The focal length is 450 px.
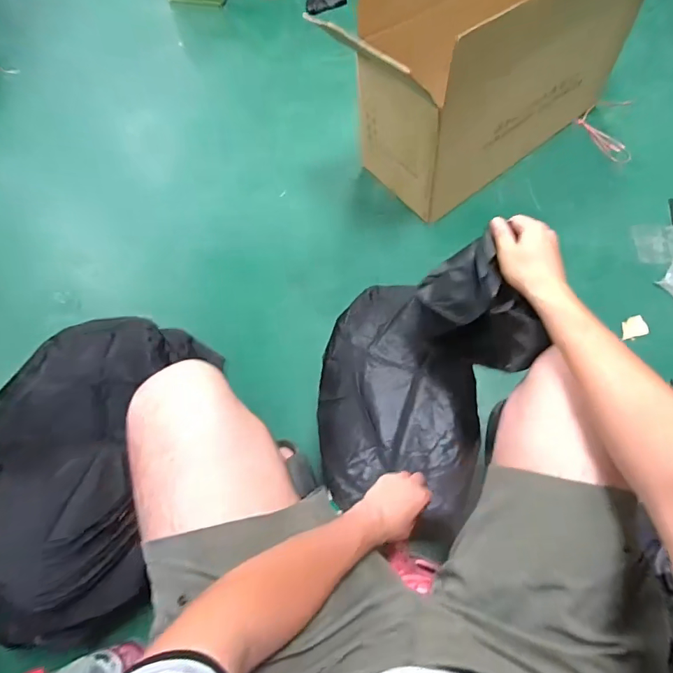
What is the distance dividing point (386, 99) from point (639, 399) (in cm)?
89.1

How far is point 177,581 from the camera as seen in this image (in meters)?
0.514

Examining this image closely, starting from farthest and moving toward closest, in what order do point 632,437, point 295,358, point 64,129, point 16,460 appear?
point 64,129, point 295,358, point 16,460, point 632,437

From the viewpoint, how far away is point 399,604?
0.536 m

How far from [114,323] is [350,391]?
0.512 m

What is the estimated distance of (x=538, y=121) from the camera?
3.872 feet

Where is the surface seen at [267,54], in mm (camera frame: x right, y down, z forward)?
(-249, -1086, 1710)

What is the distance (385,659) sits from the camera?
449mm

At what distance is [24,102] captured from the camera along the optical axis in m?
1.718

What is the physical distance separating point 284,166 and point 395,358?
0.854 m

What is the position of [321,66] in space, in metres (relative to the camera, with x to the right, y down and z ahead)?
(-0.042, -1.032, 1.662)

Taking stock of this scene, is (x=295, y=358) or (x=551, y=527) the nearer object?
(x=551, y=527)

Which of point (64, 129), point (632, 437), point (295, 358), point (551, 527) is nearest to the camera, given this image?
point (632, 437)

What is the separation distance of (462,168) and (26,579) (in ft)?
3.886

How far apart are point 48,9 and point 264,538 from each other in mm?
2169

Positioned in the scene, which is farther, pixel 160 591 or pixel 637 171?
pixel 637 171

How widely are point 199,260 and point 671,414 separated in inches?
49.01

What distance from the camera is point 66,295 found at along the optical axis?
1.374m

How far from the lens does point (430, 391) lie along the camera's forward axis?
2.620ft

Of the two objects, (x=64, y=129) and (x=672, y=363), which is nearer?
(x=672, y=363)

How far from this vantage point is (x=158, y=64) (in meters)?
1.714

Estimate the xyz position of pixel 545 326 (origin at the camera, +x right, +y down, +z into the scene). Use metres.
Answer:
(0.250, -0.012, 0.495)

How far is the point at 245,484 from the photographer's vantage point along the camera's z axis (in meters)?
0.576
